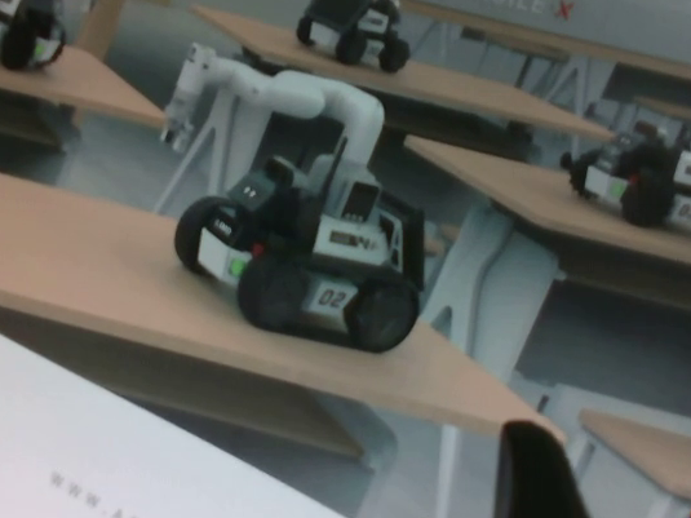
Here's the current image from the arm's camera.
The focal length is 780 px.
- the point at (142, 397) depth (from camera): 7.4 in
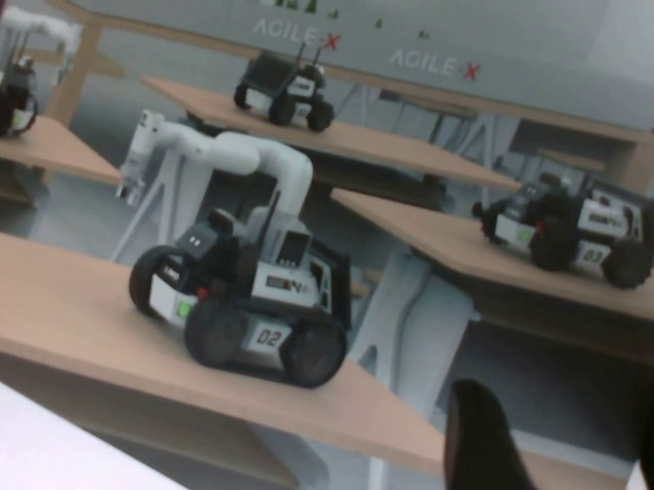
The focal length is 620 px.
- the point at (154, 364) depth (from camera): 6.3 in
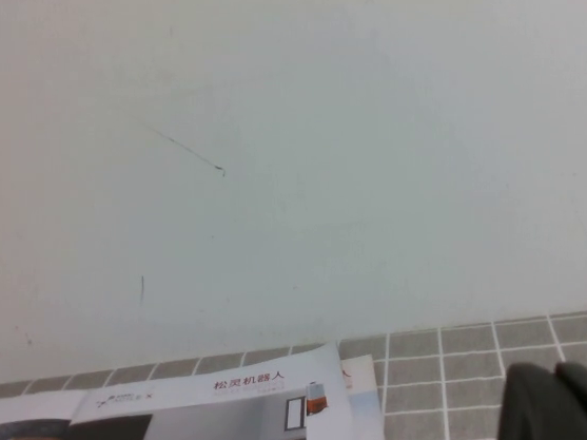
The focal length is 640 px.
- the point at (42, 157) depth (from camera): 24.0 in
